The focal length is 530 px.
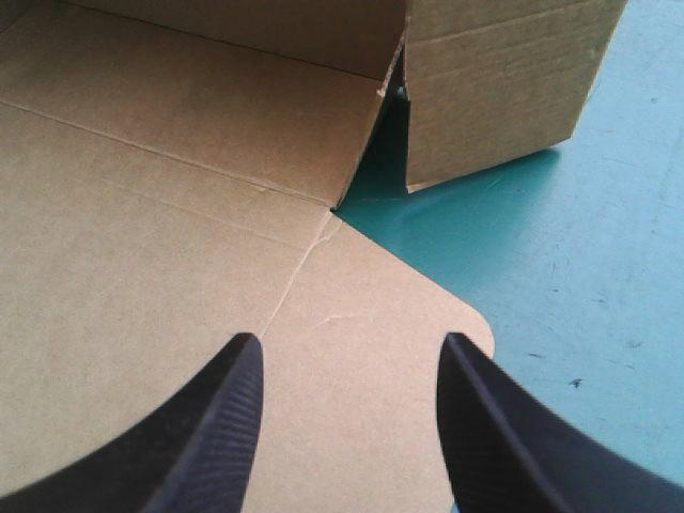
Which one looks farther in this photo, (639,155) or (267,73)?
(267,73)

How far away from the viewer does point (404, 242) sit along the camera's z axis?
0.268 m

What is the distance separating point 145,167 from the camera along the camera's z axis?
11.78 inches

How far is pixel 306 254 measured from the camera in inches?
10.48

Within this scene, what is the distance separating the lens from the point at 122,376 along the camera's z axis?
0.775 ft

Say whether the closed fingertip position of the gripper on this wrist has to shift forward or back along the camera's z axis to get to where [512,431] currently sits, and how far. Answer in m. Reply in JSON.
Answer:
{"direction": "back", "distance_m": 0.043}

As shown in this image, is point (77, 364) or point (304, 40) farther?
point (304, 40)

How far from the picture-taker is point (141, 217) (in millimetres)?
281

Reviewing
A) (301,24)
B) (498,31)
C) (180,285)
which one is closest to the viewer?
(498,31)

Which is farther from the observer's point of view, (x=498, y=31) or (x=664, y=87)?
(x=664, y=87)

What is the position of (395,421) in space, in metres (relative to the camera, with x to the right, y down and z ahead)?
(0.023, 0.080, 0.223)

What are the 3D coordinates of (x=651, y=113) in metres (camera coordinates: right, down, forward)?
(0.178, -0.068, 0.306)

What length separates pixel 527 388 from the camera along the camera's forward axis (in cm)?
22.8

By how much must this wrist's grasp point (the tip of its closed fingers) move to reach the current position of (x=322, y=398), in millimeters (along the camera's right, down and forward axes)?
(-9, 40, 107)

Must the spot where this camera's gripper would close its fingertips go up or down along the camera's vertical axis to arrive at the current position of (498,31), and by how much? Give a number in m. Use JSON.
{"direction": "up", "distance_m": 0.112}

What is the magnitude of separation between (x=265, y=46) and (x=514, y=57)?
174mm

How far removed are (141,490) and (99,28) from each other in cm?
37.3

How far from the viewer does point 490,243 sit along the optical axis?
0.267 metres

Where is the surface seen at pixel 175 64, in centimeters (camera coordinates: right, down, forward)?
(-10.7, -10.8, 34.3)

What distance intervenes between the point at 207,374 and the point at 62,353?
7.10 inches

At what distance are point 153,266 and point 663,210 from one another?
26.0 centimetres

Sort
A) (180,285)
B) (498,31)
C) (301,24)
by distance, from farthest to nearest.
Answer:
(301,24) → (180,285) → (498,31)

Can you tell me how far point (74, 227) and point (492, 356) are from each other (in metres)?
0.219

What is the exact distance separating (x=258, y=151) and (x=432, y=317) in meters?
0.137

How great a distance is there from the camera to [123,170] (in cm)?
29.8

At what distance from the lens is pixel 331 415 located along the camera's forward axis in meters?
0.225

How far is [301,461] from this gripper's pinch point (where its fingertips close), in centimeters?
11.3
